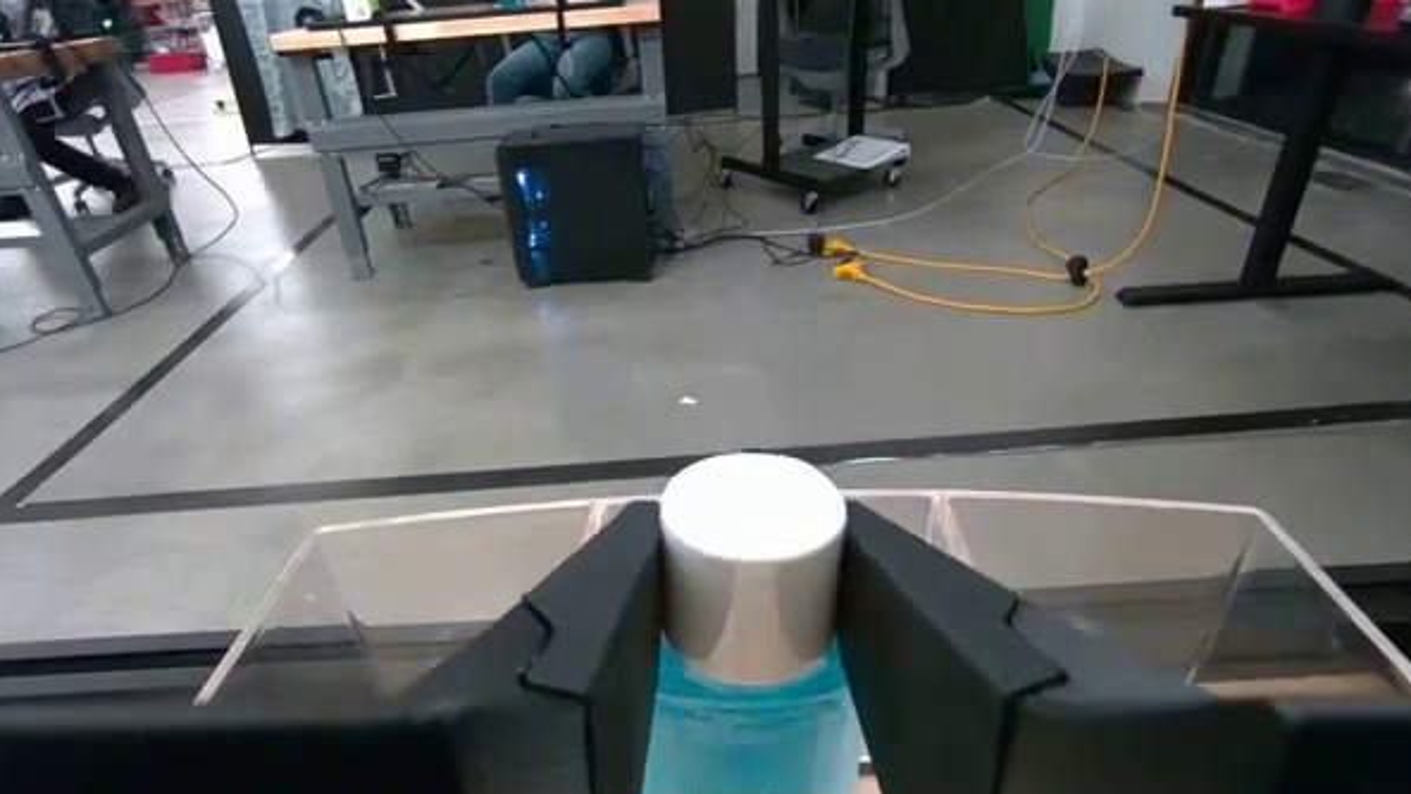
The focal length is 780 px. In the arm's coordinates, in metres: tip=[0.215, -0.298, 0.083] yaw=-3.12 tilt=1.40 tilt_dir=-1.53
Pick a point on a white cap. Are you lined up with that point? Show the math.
White cap: at (751, 542)
Where the gripper would land if it went straight down: (755, 537)
Offset right in the picture ≈ -0.001 m
Offset up in the picture ≈ -0.016 m
Picture right, in the arm's axes = (cos(yaw), sin(yaw)) = (cos(-3.12), sin(-3.12)) = (-1.000, -0.022)
Picture up, in the arm's axes = (-sin(yaw), cos(yaw)) = (0.022, -1.000)
Move = offset right × picture right + offset up × picture up = -0.001 × (-1.000, -0.022) + (-0.016) × (0.022, -1.000) = (0.001, 0.016) m
Goal = tip + move = (0.215, -0.298) + (0.001, 0.016) = (0.216, -0.282) m
Length of the move = √(0.001² + 0.016²) = 0.016 m
Lined up (within 0.02 m)? 0.016 < 0.02, so yes
